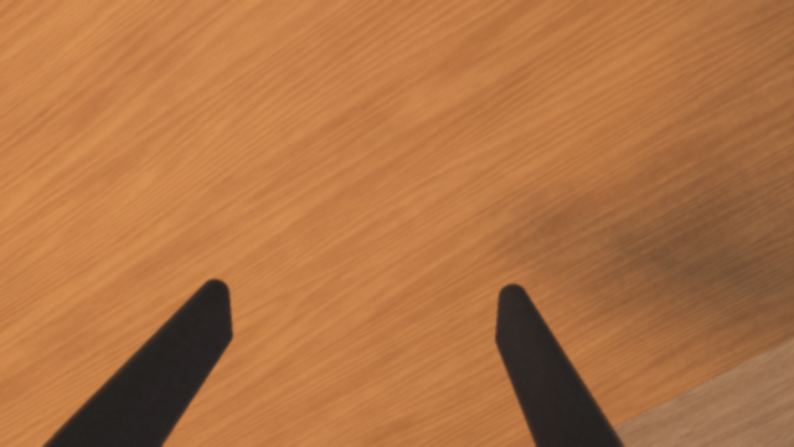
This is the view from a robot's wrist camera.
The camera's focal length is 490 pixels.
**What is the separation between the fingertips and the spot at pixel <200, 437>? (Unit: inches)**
13.9in

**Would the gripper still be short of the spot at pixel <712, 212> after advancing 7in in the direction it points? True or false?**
true

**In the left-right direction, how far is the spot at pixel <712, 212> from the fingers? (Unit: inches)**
9.2in to the right

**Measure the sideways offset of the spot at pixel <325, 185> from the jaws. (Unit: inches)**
1.7in to the left

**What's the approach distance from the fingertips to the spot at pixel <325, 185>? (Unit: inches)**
9.2in

